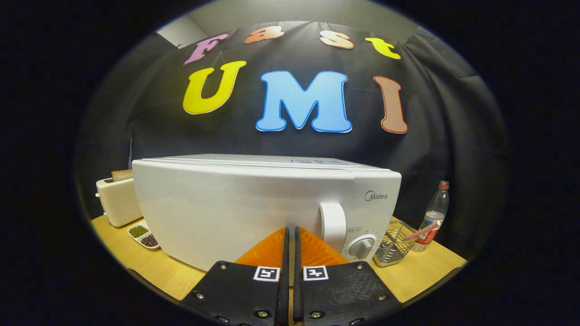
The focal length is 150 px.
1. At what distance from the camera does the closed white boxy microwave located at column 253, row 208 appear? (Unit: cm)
Around 13.3 centimeters.
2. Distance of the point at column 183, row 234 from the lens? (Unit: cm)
Around 13.5 centimeters.
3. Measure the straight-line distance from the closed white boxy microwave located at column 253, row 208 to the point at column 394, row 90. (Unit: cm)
Around 70.2 centimeters.
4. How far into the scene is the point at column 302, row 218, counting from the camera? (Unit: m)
Around 0.136 meters.
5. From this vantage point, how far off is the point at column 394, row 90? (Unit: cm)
Around 43.5 centimeters.
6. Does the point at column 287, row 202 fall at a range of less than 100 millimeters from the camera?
No.
